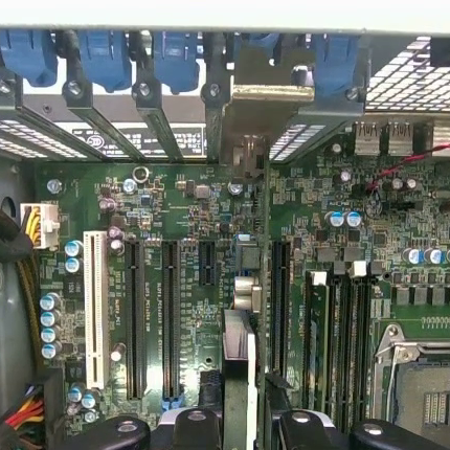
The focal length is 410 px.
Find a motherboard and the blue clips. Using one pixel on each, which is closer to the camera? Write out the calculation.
Motherboard: at (359, 231), depth ≈ 23.4 cm
Blue clips: at (109, 53), depth ≈ 10.5 cm
Comparison: 10.5 < 23.4
Closer to the camera: blue clips
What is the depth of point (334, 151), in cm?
22.0
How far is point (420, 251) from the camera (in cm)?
23.2
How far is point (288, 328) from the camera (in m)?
0.236
